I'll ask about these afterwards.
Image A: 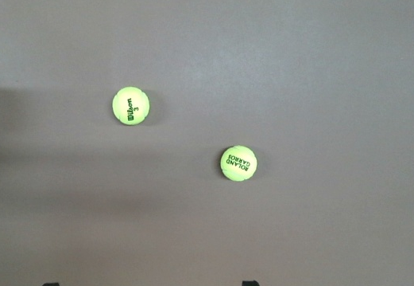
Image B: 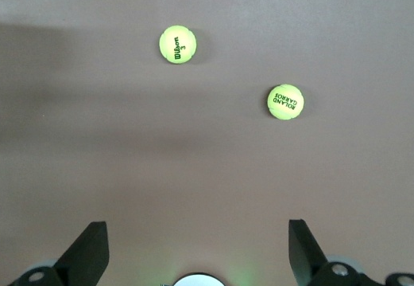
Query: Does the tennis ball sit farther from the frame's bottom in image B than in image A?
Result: yes
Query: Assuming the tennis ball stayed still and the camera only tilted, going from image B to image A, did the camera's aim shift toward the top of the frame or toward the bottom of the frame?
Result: toward the top of the frame
